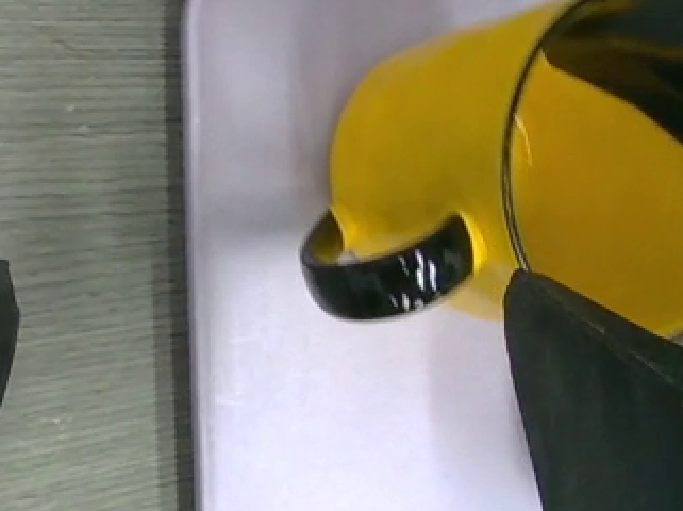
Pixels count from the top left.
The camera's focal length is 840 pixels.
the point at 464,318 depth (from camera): 29.0 cm
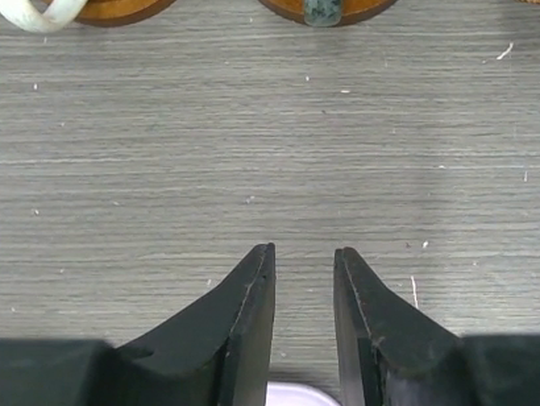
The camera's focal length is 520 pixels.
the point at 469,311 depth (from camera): 25.3 cm
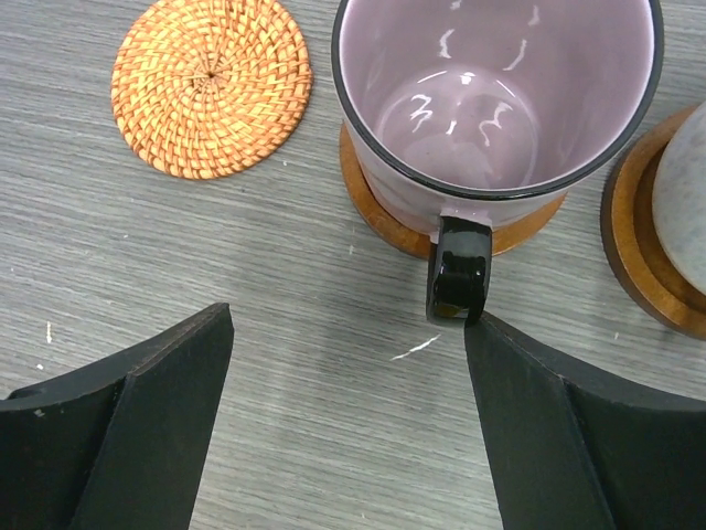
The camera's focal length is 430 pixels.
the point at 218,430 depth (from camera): 20.7 cm
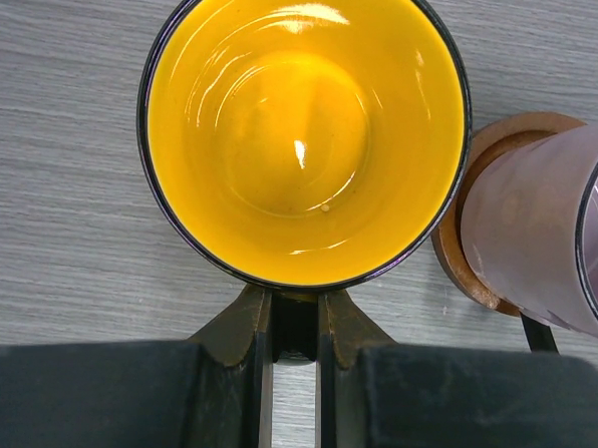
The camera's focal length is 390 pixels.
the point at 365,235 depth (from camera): 12.0 cm
